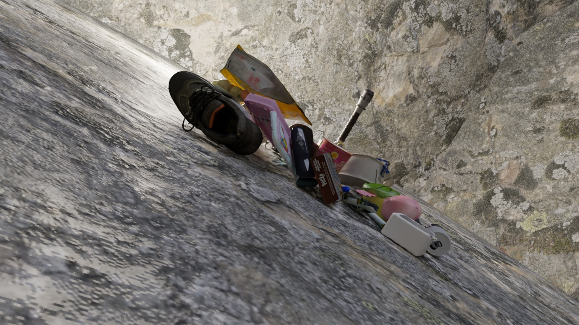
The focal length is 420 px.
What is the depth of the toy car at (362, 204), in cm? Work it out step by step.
Endpoints: (341, 197), (377, 211)
Actual size ≈ 9.2 cm
Size in pixels = √((377 - 341)² + (211 - 197)²) = 39 px
Distance from the camera = focal length · actual size / size in pixels = 420 · 9.2 / 39 = 99.1 cm
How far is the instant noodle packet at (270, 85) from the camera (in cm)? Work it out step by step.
Endpoints: (226, 61), (311, 123)
Actual size ≈ 25.6 cm
Size in pixels = √((311 - 226)² + (123 - 61)²) = 105 px
Distance from the camera = focal length · actual size / size in pixels = 420 · 25.6 / 105 = 102.4 cm
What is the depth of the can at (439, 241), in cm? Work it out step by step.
Endpoints: (437, 224), (437, 256)
Actual size ≈ 7.8 cm
Size in pixels = 256 - 224 = 32 px
Distance from the camera = focal length · actual size / size in pixels = 420 · 7.8 / 32 = 102.4 cm
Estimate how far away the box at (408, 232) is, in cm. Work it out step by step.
Endpoints: (387, 220), (428, 247)
Actual size ≈ 10.8 cm
Size in pixels = √((428 - 387)² + (247 - 220)²) = 49 px
Distance from the camera = focal length · actual size / size in pixels = 420 · 10.8 / 49 = 92.6 cm
